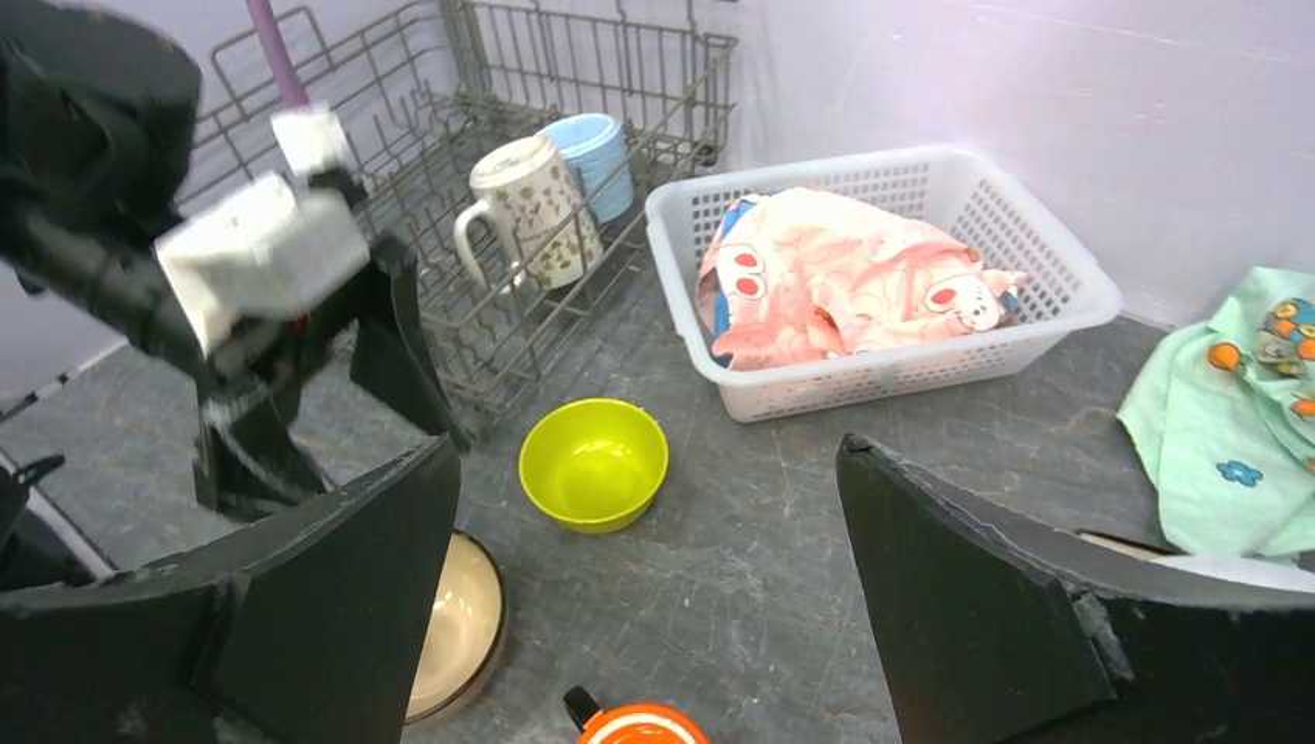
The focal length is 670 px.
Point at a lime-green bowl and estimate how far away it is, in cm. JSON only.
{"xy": [596, 456], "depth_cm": 55.6}
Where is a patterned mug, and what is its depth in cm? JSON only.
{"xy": [523, 186], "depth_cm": 57.3}
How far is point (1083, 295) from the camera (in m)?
0.541
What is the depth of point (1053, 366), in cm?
61.0
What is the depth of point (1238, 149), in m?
0.540
